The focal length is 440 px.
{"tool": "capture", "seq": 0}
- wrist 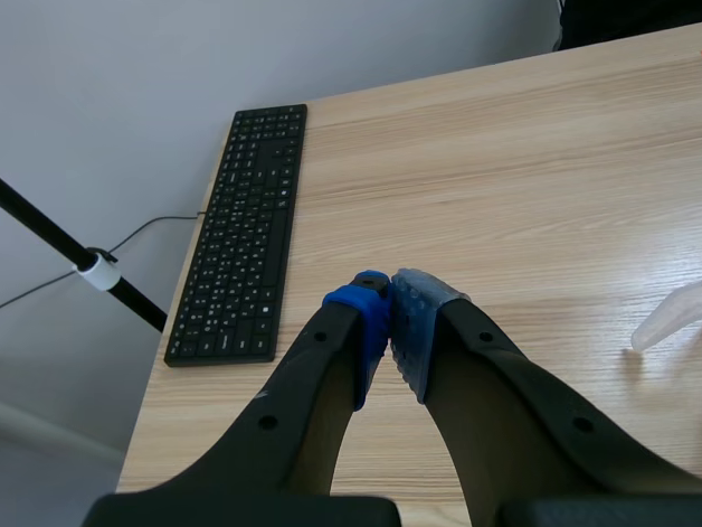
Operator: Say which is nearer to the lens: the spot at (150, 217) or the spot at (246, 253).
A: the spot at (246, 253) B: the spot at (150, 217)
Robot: A
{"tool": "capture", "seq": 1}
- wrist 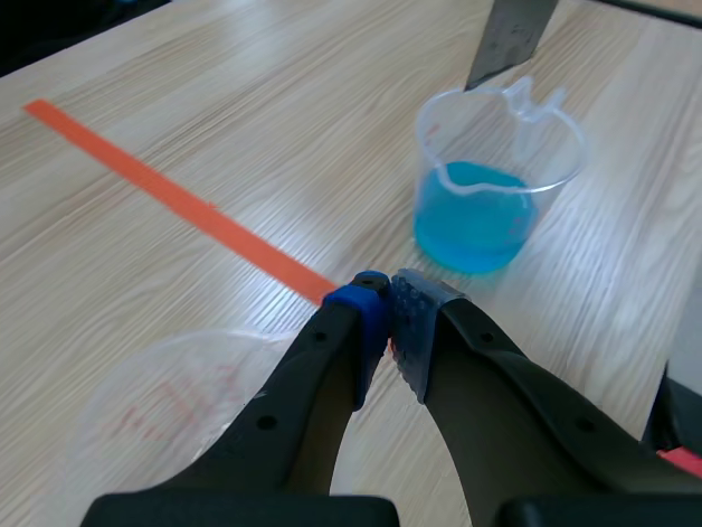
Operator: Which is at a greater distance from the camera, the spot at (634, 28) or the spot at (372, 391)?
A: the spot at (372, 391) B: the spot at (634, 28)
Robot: B
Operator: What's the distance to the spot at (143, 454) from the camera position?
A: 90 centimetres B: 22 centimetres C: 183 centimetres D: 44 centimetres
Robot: B
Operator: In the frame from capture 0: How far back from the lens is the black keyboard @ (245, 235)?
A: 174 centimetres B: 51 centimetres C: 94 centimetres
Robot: B
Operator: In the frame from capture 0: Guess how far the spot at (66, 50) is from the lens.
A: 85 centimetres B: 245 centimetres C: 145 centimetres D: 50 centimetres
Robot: D
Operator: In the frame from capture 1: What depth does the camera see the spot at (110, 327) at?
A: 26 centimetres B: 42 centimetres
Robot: A
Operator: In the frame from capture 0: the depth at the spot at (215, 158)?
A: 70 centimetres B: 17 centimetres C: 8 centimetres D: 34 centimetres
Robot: A
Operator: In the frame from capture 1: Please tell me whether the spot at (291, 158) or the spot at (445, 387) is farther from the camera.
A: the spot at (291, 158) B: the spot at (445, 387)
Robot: A
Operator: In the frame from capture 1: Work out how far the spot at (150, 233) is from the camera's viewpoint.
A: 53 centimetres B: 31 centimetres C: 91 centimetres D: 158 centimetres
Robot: B
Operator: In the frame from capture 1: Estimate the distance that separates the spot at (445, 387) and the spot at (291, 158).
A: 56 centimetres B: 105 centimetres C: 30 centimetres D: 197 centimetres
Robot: C
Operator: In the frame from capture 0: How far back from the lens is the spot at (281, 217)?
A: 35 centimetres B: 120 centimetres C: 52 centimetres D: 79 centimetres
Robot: C
